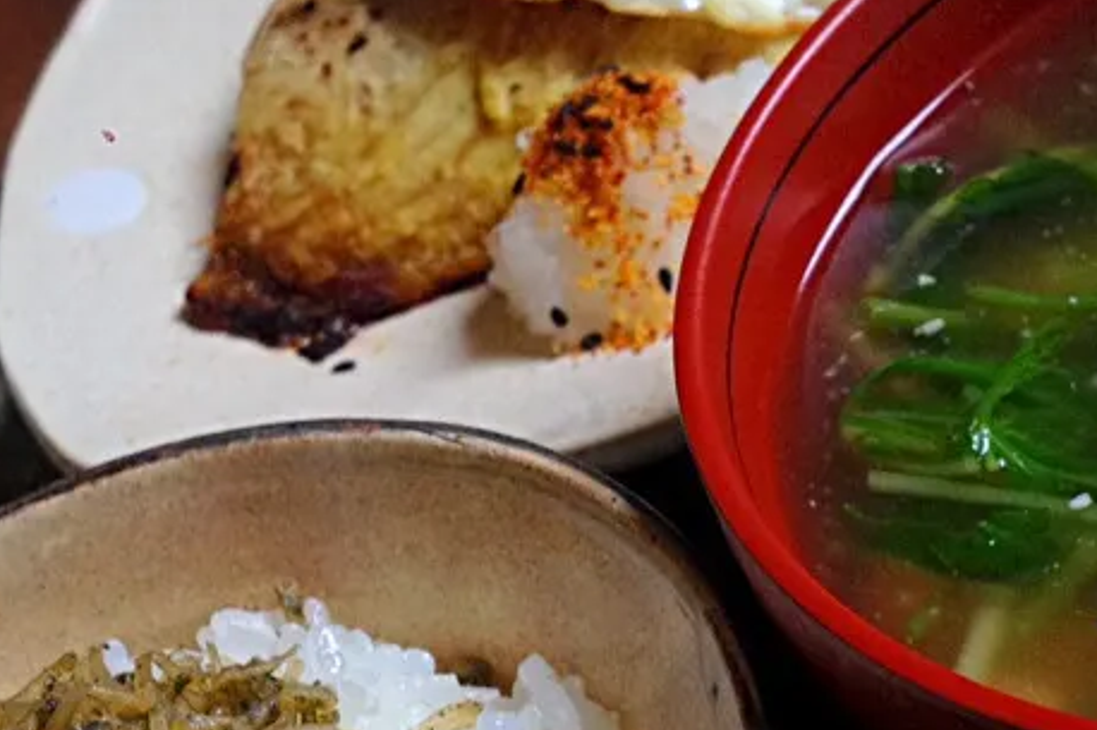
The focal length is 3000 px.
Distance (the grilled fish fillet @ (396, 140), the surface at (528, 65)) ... 0.8 inches
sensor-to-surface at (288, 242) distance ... 15.2 inches
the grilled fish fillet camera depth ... 15.2 inches
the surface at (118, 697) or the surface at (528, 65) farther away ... The surface at (528, 65)
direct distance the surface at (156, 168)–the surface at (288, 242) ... 1.1 inches
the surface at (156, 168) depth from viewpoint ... 15.8 inches
